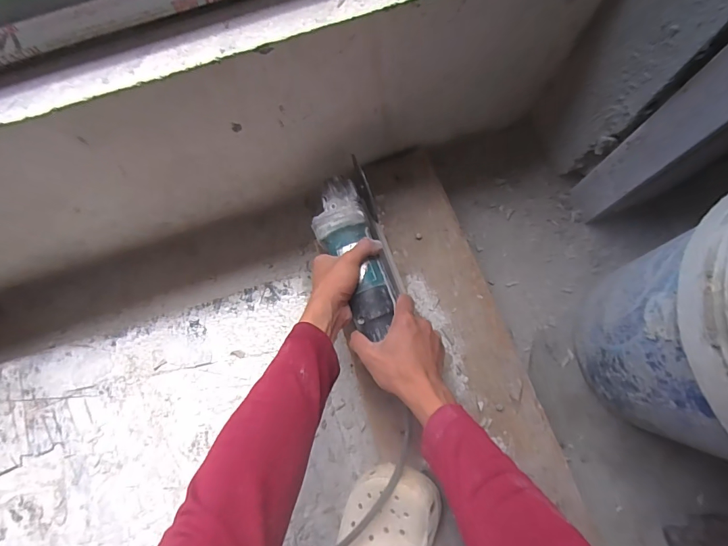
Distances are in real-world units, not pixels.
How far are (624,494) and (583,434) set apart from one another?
8.9 cm

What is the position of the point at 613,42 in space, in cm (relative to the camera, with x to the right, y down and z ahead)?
(28.9, -26.7, 45.8)

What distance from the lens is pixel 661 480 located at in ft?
1.830

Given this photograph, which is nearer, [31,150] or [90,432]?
[31,150]

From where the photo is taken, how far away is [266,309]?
1.996ft

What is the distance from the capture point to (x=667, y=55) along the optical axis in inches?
15.99

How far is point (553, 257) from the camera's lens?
2.082ft

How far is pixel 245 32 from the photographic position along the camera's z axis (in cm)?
35.7

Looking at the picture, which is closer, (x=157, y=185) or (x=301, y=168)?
(x=157, y=185)

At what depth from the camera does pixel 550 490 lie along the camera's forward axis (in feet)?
1.648

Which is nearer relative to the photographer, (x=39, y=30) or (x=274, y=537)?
(x=274, y=537)

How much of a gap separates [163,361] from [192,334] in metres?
0.055

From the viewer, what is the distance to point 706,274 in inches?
12.71

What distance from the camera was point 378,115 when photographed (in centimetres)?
51.7

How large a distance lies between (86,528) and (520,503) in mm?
559

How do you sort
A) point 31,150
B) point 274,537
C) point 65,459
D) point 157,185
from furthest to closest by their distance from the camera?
point 65,459
point 157,185
point 31,150
point 274,537

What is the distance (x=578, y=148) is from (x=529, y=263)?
182 mm

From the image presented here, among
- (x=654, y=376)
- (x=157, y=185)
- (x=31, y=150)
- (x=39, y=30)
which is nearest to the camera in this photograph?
(x=39, y=30)

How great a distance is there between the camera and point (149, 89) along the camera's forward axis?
1.164 ft

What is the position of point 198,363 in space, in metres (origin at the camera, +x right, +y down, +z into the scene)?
(-0.246, 0.135, 0.586)

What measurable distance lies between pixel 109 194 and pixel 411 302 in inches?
15.28

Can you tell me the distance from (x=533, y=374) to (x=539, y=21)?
0.468 m

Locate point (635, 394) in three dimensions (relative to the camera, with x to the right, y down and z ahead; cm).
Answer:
(32.2, 14.5, 46.9)
